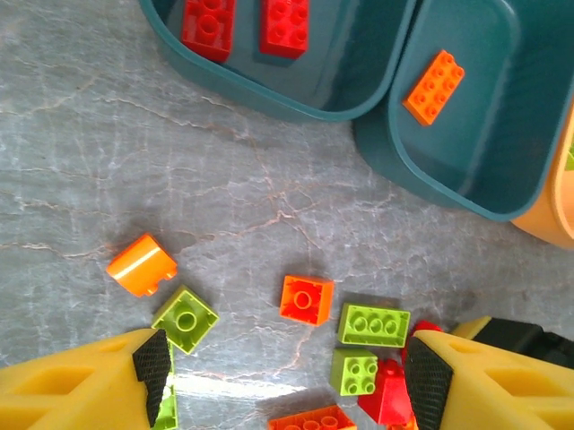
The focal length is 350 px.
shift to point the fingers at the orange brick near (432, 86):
right 127 mm / up 40 mm
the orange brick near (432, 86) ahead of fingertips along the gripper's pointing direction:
260 mm
